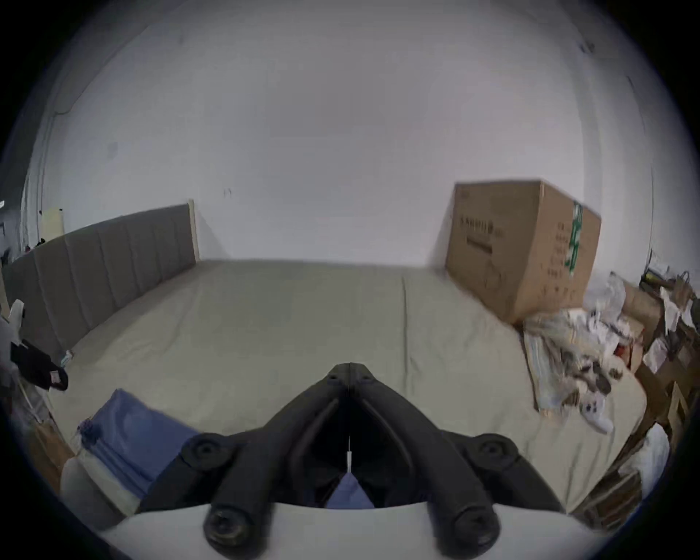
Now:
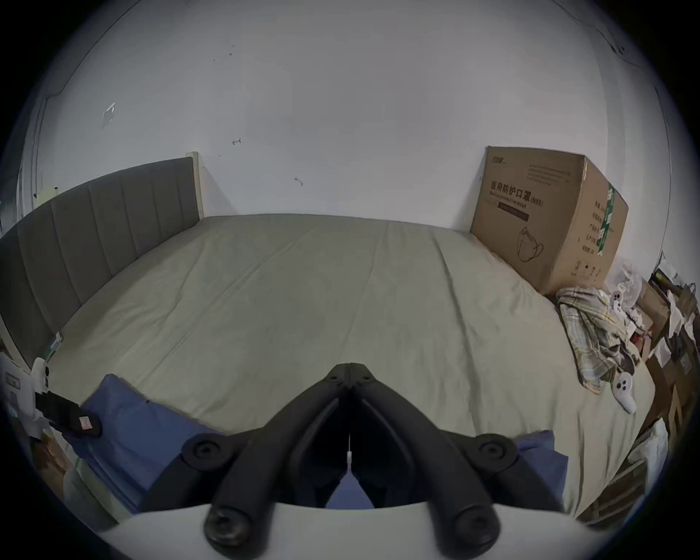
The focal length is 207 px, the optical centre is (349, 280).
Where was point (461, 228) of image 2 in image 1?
[435, 265]
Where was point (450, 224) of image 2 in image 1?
[424, 262]
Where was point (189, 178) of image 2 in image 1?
[186, 224]
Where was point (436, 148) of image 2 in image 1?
[406, 192]
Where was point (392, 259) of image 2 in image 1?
[357, 302]
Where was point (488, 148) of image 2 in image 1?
[456, 184]
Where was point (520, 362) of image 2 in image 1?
[460, 392]
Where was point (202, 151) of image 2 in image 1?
[197, 199]
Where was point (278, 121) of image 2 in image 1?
[263, 175]
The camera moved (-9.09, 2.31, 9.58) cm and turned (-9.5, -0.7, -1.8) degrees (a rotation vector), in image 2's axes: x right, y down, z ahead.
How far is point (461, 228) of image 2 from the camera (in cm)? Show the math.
Match in image 1: (435, 265)
Lens distortion: too large to triangulate
Depth ≈ 100.5 cm
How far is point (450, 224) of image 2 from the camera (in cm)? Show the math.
Match in image 1: (424, 262)
Lens distortion: too large to triangulate
Depth ≈ 99.7 cm
